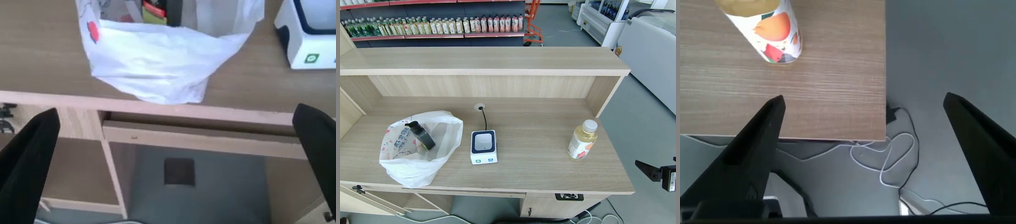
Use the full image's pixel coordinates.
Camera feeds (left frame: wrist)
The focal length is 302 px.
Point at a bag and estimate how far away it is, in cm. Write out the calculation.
Pixel: (157, 51)
Opposite edges: (80, 31), (252, 31)
Size in pixels = 252 - 80 = 172 px
Real size ≈ 22.7 cm
Distance from the camera = focal length · real size / size in pixels = 302 · 22.7 / 172 = 39.9 cm
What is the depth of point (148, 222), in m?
1.033
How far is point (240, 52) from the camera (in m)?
0.469
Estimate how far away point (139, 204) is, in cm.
106.7
